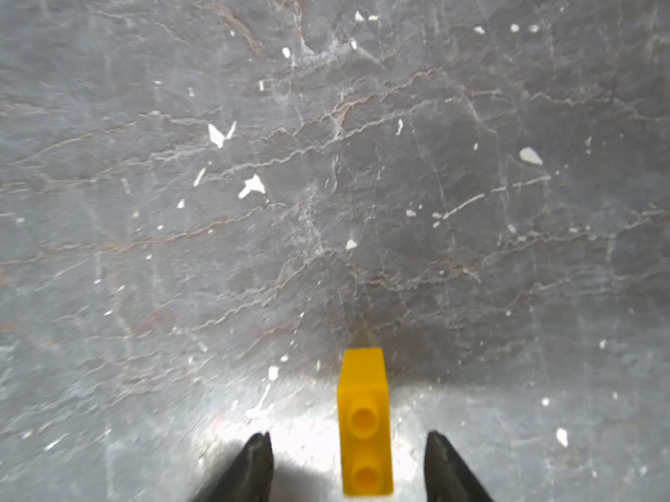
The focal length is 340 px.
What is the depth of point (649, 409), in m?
0.133
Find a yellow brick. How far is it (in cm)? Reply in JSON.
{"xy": [358, 447], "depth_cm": 9.6}
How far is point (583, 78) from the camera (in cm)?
13.0
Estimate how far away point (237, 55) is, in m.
0.135
